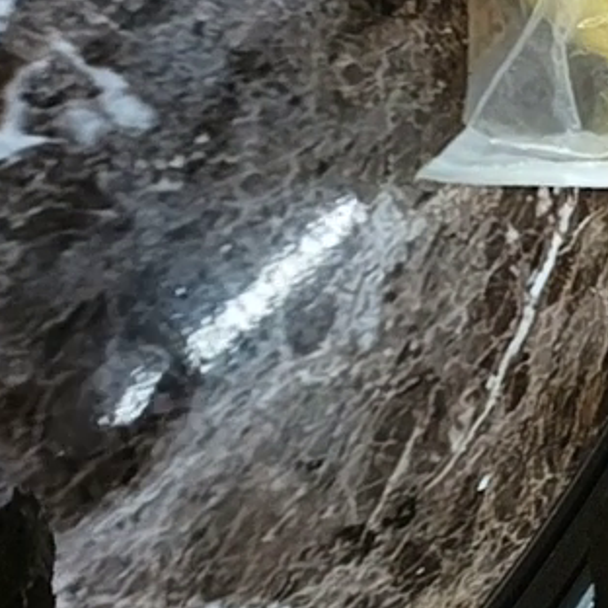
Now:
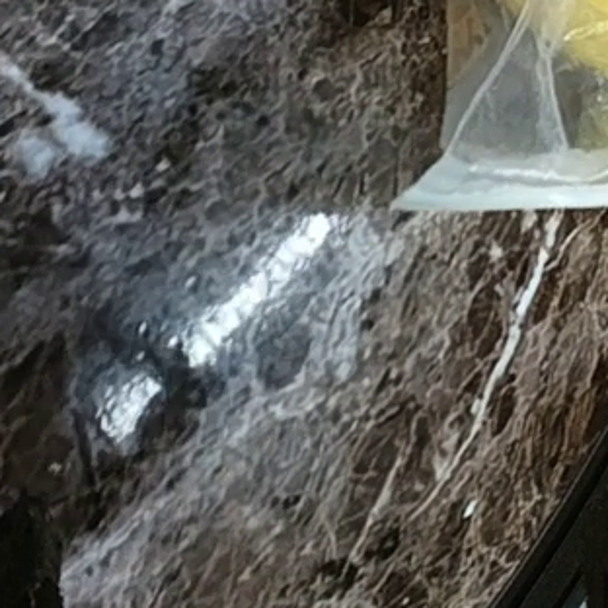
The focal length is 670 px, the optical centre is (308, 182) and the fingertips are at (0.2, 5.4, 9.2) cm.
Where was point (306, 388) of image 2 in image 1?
[331, 355]
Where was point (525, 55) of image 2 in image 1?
[541, 41]
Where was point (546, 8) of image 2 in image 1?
out of view
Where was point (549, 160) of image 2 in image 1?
[563, 138]
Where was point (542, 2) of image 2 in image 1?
out of view
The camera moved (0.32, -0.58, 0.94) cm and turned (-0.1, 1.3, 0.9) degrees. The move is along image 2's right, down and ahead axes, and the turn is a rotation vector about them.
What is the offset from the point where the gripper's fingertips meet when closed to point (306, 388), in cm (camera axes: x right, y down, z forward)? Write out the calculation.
Match in image 1: (331, 355)
Lens distortion: small
Without the rotation = (331, 355) rotated by (0.1, -1.3, -0.9) degrees = (318, 353)
Disparity in y = 353 − 388 = -35 px
Pixels from centre = 353 − 182 = 171 px
Depth = (focal length × move down − pixels from centre × move ahead) ÷ disparity = (670 × (-0.58) − 171 × 0.94) ÷ (-35) = (-388.6 − 160.74) ÷ (-35) = -549.34 ÷ (-35) = 15.7 cm
Right of the camera ≈ 0.0 cm
Down from the camera ≈ 5.0 cm
From the fingertips = (right, down, depth) − fingertips = (0.0, 5.0, 15.7) − (0.2, 5.4, 9.2) = (-0.2, -0.4, 6.5) cm
Would closing now pinch that exact spot? no
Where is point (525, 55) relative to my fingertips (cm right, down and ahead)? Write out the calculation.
Match in image 1: (541, 41)
Lens distortion: too large to triangulate
Depth by eye ≈ 13.6 cm
Right of the camera ≈ 4.6 cm
Down from the camera ≈ -2.7 cm
From the fingertips = (right, down, depth) − fingertips = (4.6, -2.7, 13.6) − (0.2, 5.4, 9.2) = (4.4, -8.1, 4.4) cm
Would closing now pinch that exact spot? no
